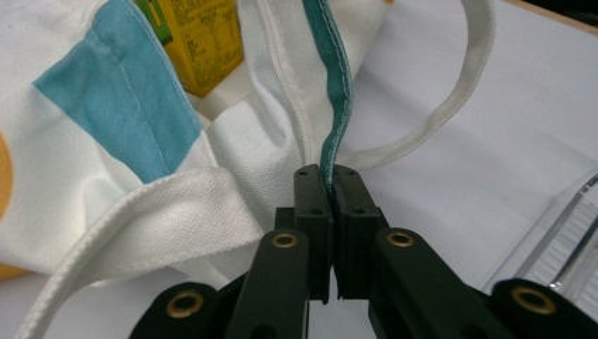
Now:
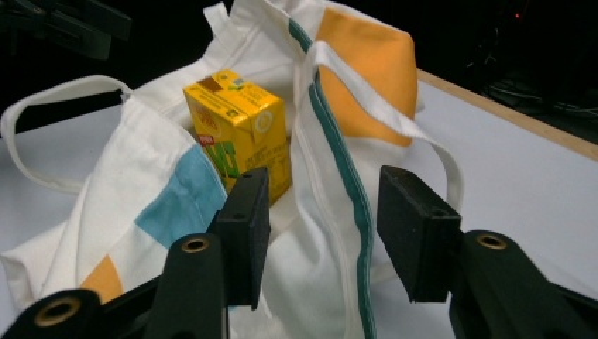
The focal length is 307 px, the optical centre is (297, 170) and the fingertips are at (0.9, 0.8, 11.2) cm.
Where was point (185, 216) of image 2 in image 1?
[106, 83]
